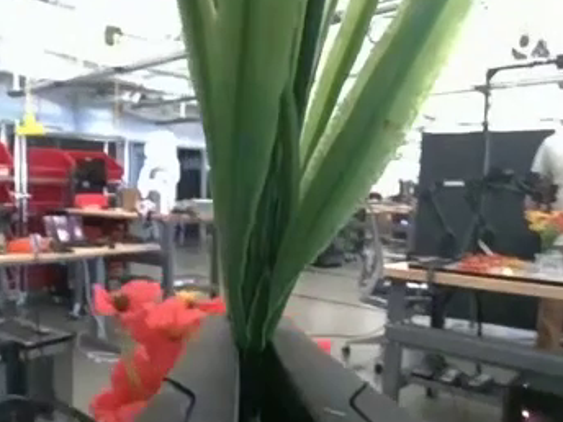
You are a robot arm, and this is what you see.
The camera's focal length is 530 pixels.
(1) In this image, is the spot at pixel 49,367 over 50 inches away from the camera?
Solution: Yep.
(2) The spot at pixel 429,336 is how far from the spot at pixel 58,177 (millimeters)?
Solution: 3222 millimeters.
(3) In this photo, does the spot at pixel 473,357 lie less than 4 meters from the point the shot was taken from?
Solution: Yep.
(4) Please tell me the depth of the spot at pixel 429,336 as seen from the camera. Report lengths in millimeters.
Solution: 3013 millimeters.
